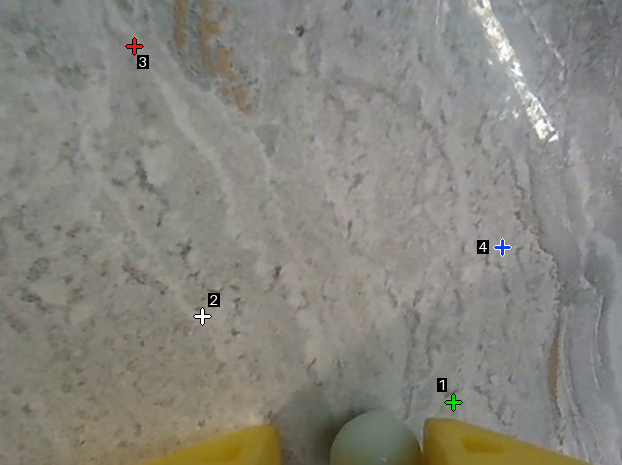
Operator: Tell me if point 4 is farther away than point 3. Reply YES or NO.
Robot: YES
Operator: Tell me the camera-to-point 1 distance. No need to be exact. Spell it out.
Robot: Four inches
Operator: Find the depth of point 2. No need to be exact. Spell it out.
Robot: Three inches
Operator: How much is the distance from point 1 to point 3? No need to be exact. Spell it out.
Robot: Three inches
